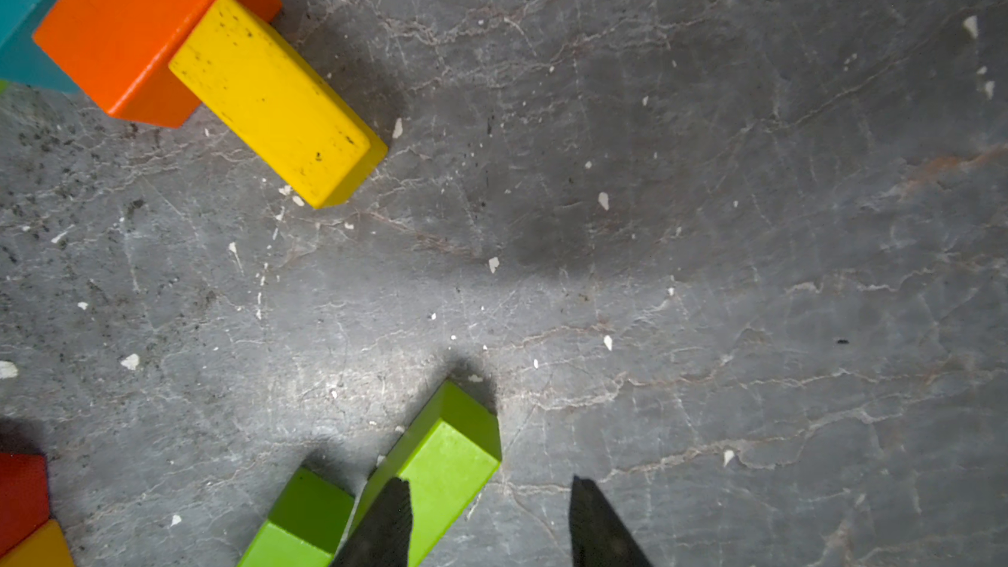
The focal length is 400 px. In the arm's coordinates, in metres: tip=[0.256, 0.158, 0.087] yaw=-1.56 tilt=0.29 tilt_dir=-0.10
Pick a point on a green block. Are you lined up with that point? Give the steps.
Green block: pixel (447, 454)
Where the gripper would land: (495, 359)
Error right in the picture ~ -0.018 m
Error up in the picture ~ -0.022 m
Picture right, in the arm's axes = (cos(yaw), sin(yaw)) = (cos(-1.56), sin(-1.56)) = (0.011, -1.000)
Picture up, in the arm's axes = (-sin(yaw), cos(yaw)) = (1.000, 0.011)
Move = error right * picture right + error up * picture up = -0.018 * (0.011, -1.000) + (-0.022) * (1.000, 0.011) = (-0.022, 0.018) m
Goal = tip + move = (0.256, 0.158) + (-0.022, 0.018) = (0.234, 0.176) m
Length of the move = sqrt((-0.022)**2 + 0.018**2) = 0.028 m
Lined up (within 0.02 m)? 0.028 >= 0.02, so no
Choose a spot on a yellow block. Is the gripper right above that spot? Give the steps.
Yellow block: pixel (235, 63)
Where the gripper would land: (495, 359)
Error right in the picture ~ -0.080 m
Error up in the picture ~ 0.102 m
Picture right, in the arm's axes = (cos(yaw), sin(yaw)) = (cos(-1.56), sin(-1.56)) = (0.011, -1.000)
Picture up, in the arm's axes = (-sin(yaw), cos(yaw)) = (1.000, 0.011)
Move = error right * picture right + error up * picture up = -0.080 * (0.011, -1.000) + 0.102 * (1.000, 0.011) = (0.101, 0.081) m
Goal = tip + move = (0.256, 0.158) + (0.101, 0.081) = (0.357, 0.239) m
Length of the move = sqrt(0.101**2 + 0.081**2) = 0.129 m
Lined up (within 0.02 m)? 0.129 >= 0.02, so no
